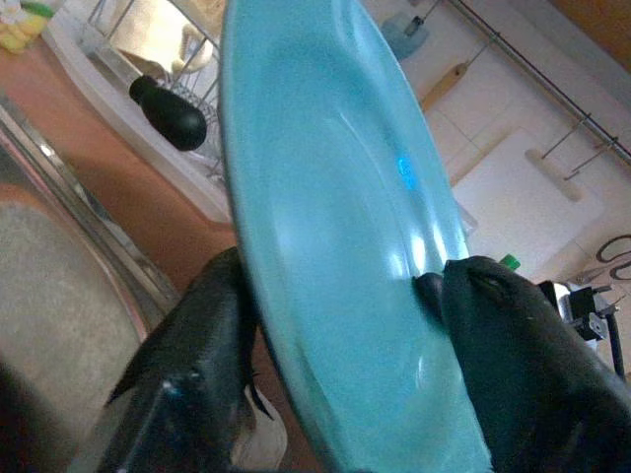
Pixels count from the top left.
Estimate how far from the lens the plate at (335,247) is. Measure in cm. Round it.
approximately 15 centimetres
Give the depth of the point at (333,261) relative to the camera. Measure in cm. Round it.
approximately 14 centimetres
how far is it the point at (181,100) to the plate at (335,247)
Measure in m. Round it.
approximately 0.30 metres
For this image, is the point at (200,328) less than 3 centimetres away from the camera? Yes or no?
no
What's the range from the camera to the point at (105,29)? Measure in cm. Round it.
approximately 44 centimetres
